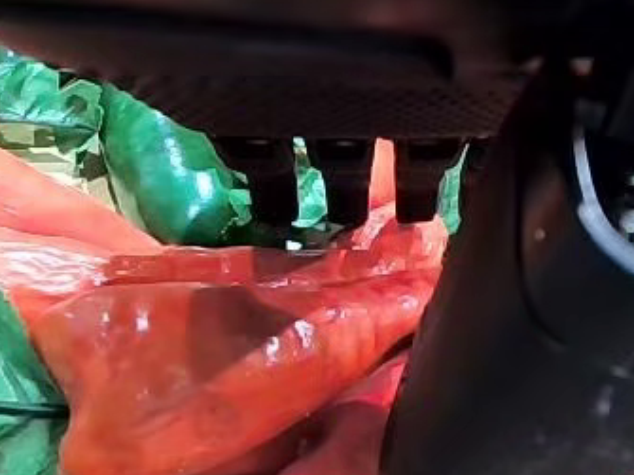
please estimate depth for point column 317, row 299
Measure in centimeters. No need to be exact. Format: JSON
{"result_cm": 12}
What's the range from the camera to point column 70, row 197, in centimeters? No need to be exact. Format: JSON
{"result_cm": 16}
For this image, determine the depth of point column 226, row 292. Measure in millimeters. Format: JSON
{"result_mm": 123}
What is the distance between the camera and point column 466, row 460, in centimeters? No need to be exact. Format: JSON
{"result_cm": 6}
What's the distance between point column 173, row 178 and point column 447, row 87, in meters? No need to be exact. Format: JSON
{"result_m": 0.13}
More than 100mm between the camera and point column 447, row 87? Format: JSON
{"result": false}
